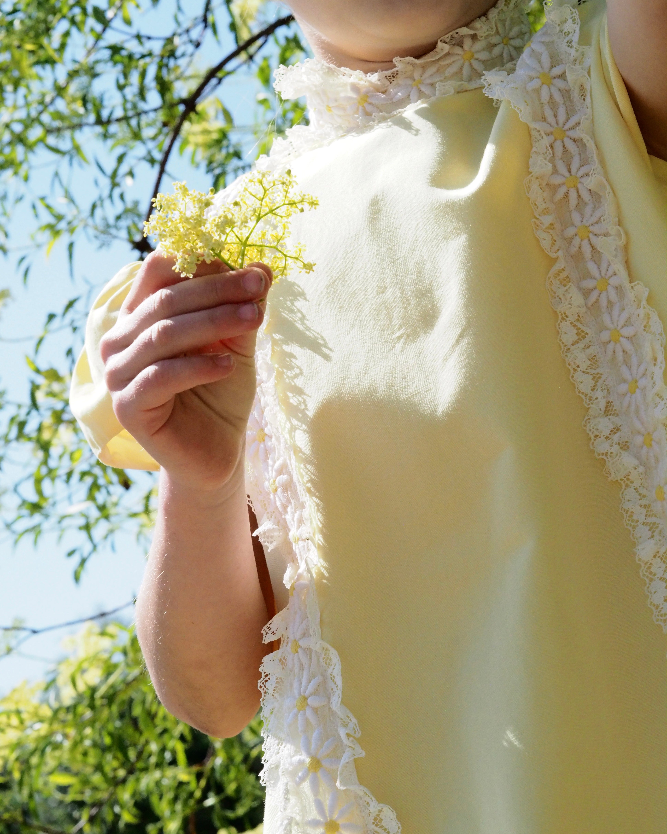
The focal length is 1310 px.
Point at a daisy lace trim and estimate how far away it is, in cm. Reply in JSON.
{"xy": [300, 656], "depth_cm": 47.7}
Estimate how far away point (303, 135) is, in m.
0.52
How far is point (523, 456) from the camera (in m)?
0.43
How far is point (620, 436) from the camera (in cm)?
44.2
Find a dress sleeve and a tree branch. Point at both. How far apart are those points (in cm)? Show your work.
Dress sleeve: at (96, 388), depth ≈ 54.5 cm
Tree branch: at (193, 104), depth ≈ 102.0 cm
Offset in the image plane ≈ 23.1 cm
Depth offset = 102.0 − 54.5 = 47.5 cm
Straight-line distance = √(offset in the image plane² + depth offset²) = √(23.1² + 47.5²) = 52.8 cm
